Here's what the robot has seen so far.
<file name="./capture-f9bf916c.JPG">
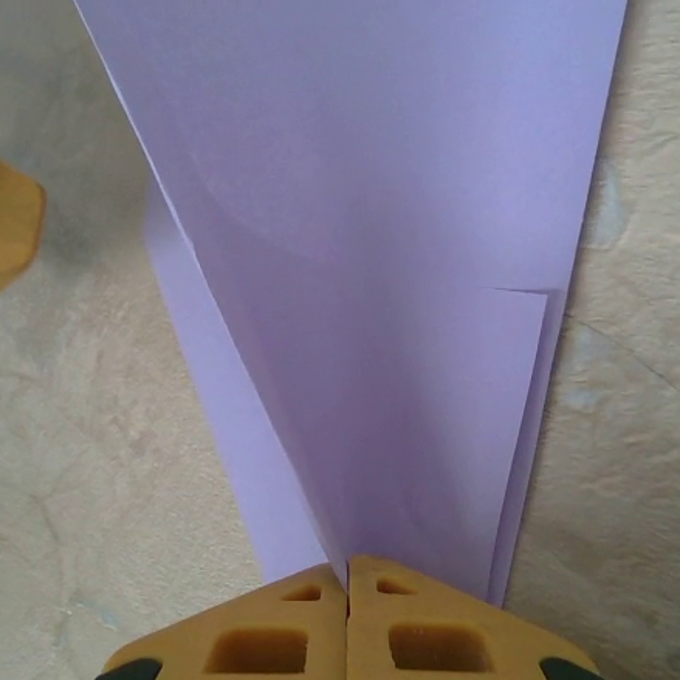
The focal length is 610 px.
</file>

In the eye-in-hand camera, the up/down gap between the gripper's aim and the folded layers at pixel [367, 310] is 0.037 meters up.
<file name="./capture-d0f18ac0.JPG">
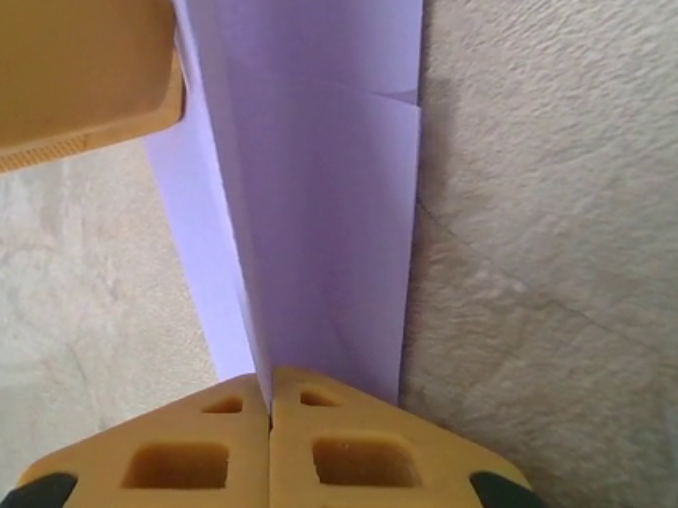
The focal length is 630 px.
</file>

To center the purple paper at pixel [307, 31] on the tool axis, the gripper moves 0.004 meters right and 0.050 meters up.
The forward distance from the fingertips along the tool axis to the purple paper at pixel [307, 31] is 0.018 meters.
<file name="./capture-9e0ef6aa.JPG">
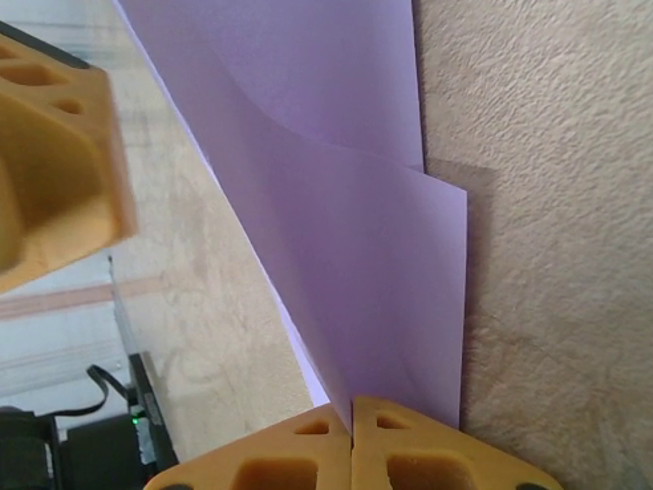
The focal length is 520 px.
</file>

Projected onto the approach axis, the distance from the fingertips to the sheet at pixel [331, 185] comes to 0.014 meters.
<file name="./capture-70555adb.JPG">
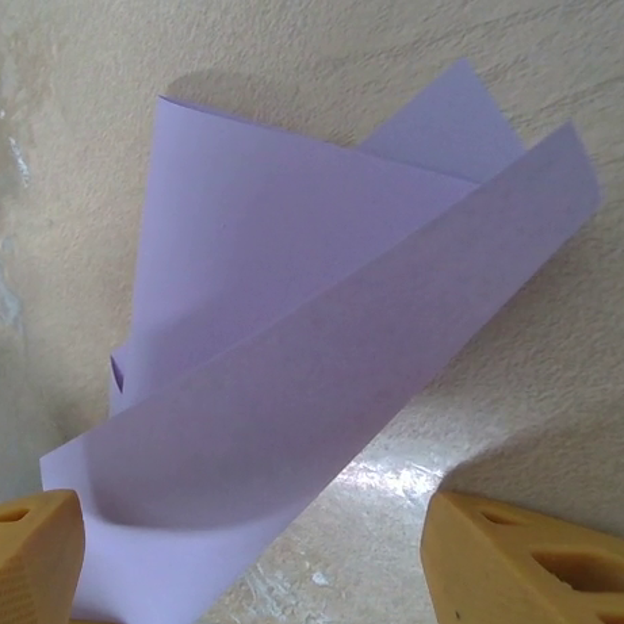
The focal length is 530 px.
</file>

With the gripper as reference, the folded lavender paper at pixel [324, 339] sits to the right.
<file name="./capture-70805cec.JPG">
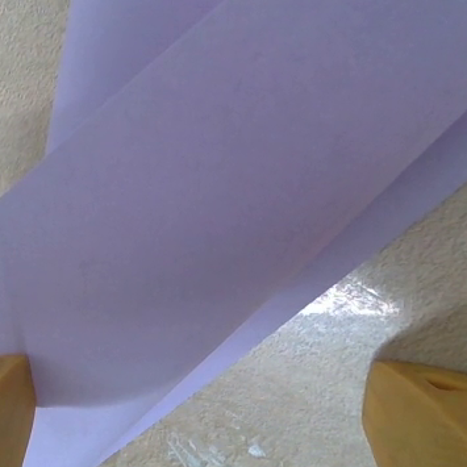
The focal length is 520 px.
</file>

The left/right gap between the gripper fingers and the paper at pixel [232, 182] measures 0.004 meters right.
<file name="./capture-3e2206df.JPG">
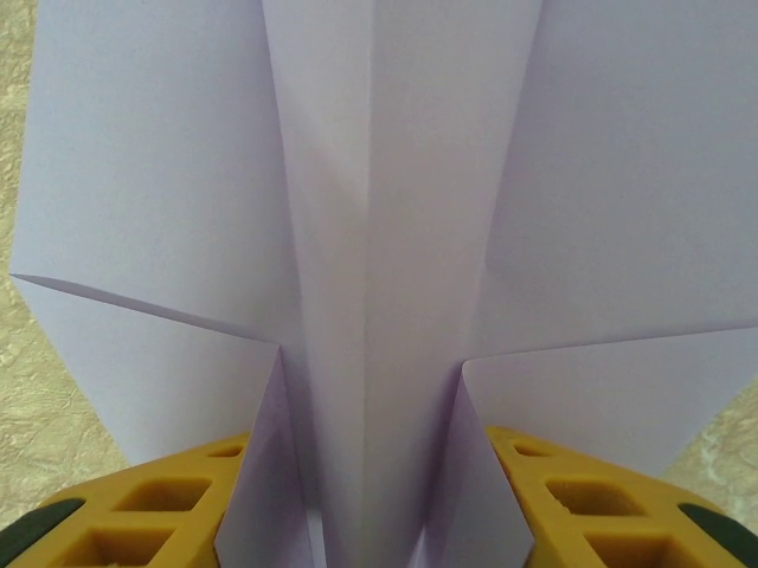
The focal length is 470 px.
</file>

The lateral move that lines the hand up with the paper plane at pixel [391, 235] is 0.002 meters right.
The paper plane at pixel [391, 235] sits 0.080 meters from the camera.
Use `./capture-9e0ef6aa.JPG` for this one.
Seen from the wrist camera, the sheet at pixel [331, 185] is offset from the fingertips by 0.004 meters left.
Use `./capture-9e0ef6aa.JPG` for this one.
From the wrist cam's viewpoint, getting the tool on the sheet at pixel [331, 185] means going up.
